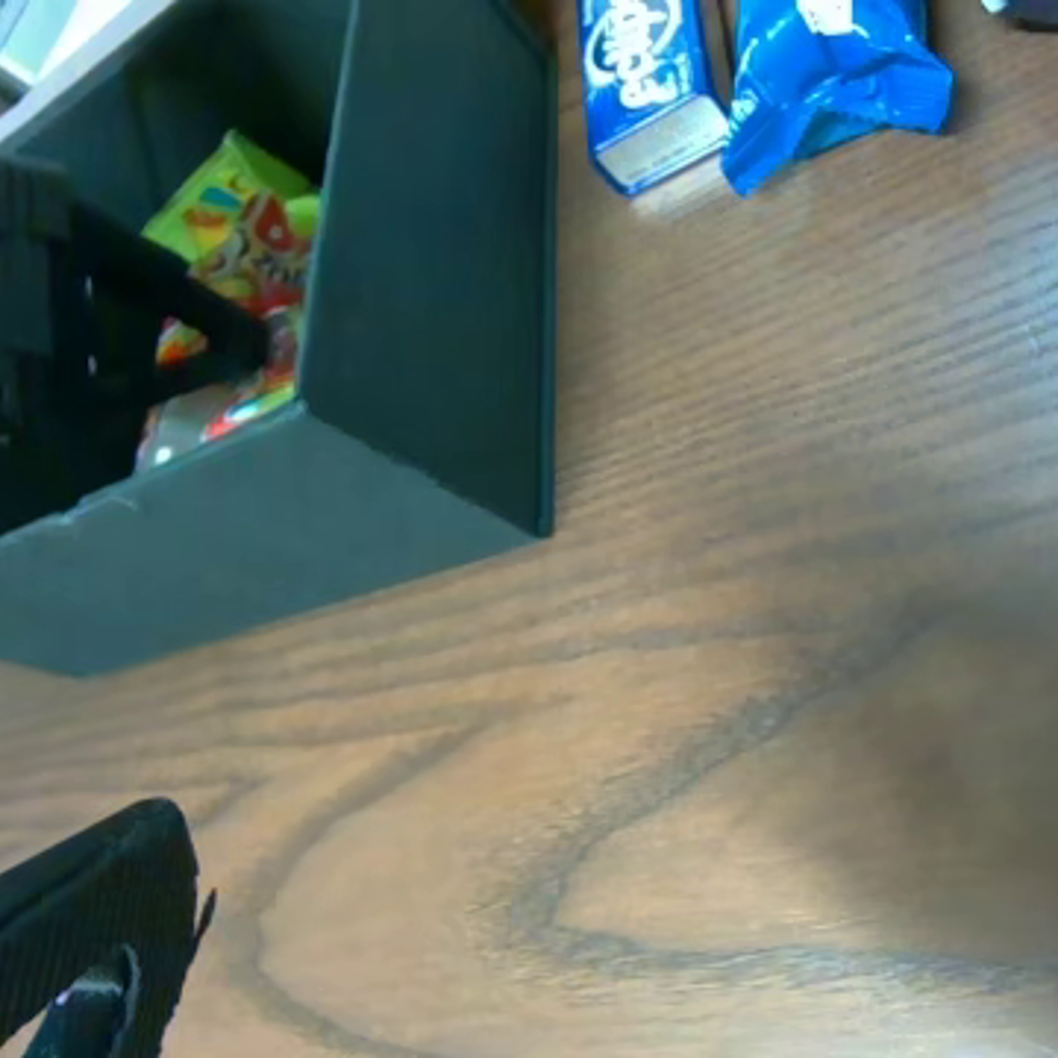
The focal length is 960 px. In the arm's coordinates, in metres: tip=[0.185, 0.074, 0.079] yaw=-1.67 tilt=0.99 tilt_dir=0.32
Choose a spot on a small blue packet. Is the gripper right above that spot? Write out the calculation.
Small blue packet: at (844, 77)
Where the gripper would land: (929, 918)
Error right in the image: about 0.011 m (as if seen from straight overhead; perspective puts the point's pixel left of the landing spot)
Error up in the image: about 0.174 m
Image right, in the arm's axes = (cos(yaw), sin(yaw)) = (cos(-1.67), sin(-1.67)) = (-0.099, -0.995)
Image up, in the arm's axes = (-sin(yaw), cos(yaw)) = (0.995, -0.099)
Move = error right * image right + error up * image up = 0.011 * (-0.099, -0.995) + 0.174 * (0.995, -0.099) = (0.172, -0.028) m
New position = tip + move = (0.185, 0.074) + (0.172, -0.028) = (0.357, 0.046) m
Distance to move = sqrt(0.172^2 + (-0.028)^2) = 0.174 m
Lined up (within 0.02 m)? 0.174 >= 0.02, so no
